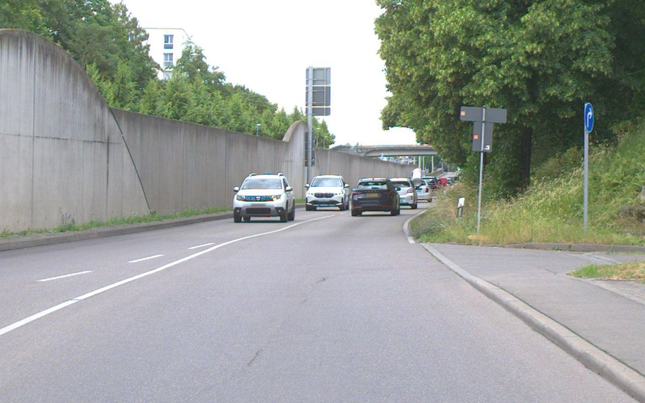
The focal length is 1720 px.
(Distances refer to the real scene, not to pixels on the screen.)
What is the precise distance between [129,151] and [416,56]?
9.53m

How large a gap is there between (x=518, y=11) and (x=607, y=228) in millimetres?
9455

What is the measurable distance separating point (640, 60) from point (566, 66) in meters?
3.63

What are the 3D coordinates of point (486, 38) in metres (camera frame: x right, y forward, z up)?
(3.96, 41.67, 3.91)

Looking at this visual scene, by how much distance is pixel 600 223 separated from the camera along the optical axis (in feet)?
115

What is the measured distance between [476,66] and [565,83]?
2.18 metres

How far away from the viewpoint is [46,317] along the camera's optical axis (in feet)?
57.5

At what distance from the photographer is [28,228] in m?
38.6

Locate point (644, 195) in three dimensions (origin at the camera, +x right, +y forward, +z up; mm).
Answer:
(7106, 38337, 136)

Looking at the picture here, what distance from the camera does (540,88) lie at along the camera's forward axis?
41.6m

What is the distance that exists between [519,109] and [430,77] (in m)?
6.73

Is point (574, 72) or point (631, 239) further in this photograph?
point (574, 72)

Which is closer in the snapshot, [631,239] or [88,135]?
[631,239]

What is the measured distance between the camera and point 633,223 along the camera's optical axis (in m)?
37.6

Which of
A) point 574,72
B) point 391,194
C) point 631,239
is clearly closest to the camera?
point 631,239

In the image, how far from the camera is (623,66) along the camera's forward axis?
4155 cm

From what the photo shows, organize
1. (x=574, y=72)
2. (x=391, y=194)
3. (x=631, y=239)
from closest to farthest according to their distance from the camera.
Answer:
(x=631, y=239) < (x=574, y=72) < (x=391, y=194)

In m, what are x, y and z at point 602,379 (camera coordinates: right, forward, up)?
(2.03, 12.60, -1.28)

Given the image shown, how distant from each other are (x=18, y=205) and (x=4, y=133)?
1919 millimetres

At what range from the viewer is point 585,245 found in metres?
34.3

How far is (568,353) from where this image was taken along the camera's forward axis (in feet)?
46.3

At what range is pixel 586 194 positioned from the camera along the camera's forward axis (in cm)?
3900
